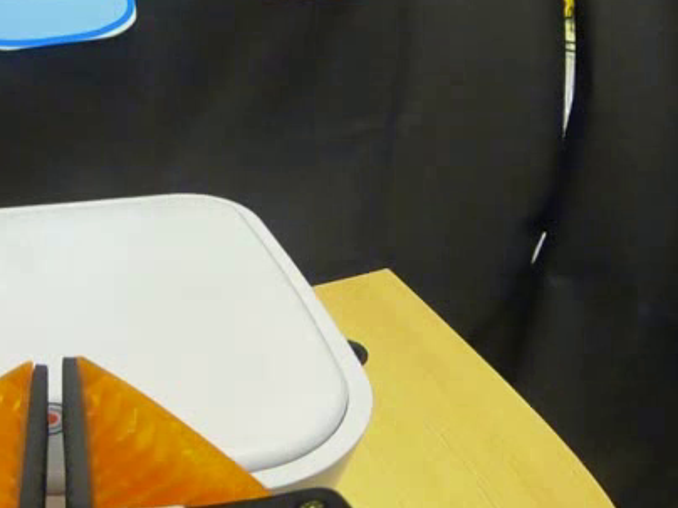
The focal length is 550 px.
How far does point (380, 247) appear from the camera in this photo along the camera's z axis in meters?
0.731

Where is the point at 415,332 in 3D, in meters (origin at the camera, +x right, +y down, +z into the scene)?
(0.099, 0.105, 0.645)

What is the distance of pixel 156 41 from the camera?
1.407ft

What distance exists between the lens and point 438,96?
0.646m

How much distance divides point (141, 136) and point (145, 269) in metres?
0.303

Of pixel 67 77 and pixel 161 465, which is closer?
pixel 161 465

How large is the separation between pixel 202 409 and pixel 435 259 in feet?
2.130

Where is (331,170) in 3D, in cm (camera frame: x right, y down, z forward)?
(-0.8, -10.7, 62.1)

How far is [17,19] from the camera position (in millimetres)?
336

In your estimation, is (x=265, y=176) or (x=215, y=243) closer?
(x=215, y=243)

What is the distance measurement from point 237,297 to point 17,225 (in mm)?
121

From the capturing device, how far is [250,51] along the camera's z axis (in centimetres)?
49.0

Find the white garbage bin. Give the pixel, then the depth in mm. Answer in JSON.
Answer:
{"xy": [62, 311], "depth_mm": 184}

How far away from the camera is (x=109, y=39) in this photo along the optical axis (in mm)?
402

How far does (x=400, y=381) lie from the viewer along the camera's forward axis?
567mm

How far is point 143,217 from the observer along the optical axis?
25.5 centimetres

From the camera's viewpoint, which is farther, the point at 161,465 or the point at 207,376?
the point at 207,376

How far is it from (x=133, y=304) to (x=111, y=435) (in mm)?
96
